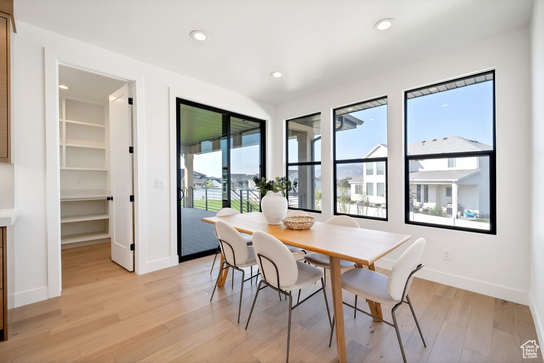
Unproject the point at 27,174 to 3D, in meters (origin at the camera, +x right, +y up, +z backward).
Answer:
(-2.33, 0.07, -2.25)

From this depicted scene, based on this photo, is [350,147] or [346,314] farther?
[350,147]

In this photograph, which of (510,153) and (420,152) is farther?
(420,152)

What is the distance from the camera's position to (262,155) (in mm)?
4617

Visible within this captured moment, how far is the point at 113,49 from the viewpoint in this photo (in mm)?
2686

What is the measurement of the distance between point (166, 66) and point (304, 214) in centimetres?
259

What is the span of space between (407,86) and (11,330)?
457 centimetres

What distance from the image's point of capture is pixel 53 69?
2.37 m

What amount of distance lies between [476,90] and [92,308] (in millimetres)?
4436

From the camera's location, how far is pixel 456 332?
1807mm

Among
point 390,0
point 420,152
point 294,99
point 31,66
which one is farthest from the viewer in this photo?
point 294,99

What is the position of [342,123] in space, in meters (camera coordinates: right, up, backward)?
(1.13, 0.93, -3.77)

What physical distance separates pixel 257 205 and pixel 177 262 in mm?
1750

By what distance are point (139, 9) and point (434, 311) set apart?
3710 mm

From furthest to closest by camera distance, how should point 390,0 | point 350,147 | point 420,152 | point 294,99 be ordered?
point 294,99
point 350,147
point 420,152
point 390,0

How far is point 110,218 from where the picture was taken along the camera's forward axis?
11.5 ft

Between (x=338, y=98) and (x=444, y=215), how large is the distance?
2.18 meters

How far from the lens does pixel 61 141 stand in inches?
160

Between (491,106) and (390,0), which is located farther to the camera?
(491,106)

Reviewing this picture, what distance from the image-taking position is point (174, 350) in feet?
5.37

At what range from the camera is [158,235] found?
311 cm

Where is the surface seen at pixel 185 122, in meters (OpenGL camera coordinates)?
(-1.29, 0.88, -3.51)

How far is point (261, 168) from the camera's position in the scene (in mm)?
4609
